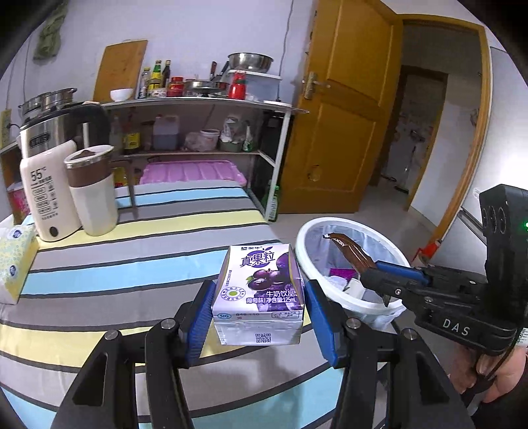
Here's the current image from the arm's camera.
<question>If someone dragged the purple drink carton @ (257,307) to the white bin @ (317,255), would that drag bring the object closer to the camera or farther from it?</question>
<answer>farther</answer>
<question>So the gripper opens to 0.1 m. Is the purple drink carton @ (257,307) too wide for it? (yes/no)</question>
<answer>no</answer>
